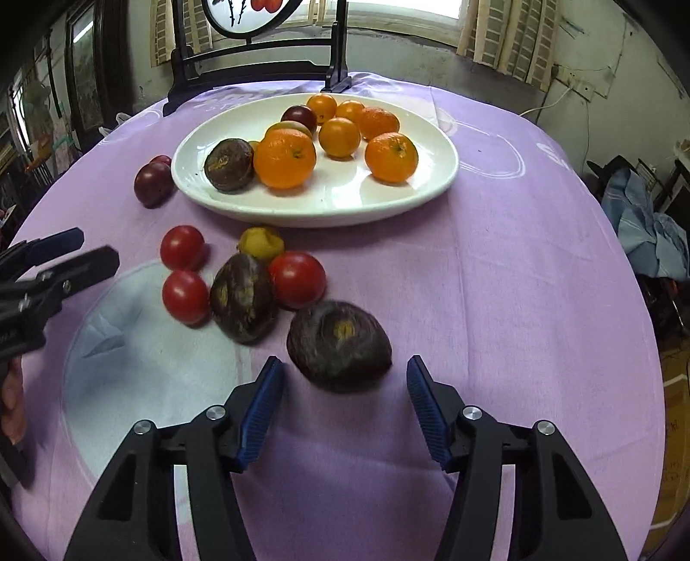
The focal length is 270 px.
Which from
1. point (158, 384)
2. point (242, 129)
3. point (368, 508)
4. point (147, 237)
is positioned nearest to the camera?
point (368, 508)

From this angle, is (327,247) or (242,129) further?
(242,129)

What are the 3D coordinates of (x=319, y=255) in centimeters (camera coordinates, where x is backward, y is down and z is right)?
(-16.3, -2.4, -1.7)

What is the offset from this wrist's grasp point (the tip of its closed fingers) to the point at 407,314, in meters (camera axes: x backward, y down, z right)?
(-0.015, -0.025, 0.032)

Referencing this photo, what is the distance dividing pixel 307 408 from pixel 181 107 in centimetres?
58.9

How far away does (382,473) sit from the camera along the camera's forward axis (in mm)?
98

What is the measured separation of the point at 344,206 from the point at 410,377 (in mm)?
125

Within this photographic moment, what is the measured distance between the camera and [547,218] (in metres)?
0.201

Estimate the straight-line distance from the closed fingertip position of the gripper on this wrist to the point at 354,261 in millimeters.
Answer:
65

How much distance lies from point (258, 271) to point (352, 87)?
0.450 m

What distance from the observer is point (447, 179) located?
0.545 feet

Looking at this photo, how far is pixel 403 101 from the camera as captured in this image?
32.7 cm

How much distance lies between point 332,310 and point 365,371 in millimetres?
31

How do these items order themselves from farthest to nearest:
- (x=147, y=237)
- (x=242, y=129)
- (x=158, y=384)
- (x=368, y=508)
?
(x=242, y=129), (x=147, y=237), (x=158, y=384), (x=368, y=508)

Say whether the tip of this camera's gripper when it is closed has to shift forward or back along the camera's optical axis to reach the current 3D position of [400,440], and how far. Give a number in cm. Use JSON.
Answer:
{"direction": "back", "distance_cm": 2.2}

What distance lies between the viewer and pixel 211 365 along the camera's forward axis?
122 millimetres

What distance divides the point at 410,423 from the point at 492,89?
1132 mm

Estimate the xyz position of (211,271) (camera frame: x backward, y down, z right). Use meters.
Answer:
(-0.152, -0.014, -0.085)

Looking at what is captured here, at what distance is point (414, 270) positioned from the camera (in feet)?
0.527

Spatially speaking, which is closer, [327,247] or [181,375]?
[181,375]

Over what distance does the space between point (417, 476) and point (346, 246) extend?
0.138 meters

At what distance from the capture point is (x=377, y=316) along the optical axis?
0.468ft

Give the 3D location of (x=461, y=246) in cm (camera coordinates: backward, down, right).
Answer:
(-17.4, -3.3, 8.1)

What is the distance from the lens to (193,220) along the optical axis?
0.176 m

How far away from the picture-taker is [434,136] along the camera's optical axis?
0.736ft

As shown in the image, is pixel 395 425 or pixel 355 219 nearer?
pixel 395 425

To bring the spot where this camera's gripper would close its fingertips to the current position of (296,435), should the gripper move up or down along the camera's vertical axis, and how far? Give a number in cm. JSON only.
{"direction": "down", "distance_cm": 2.8}
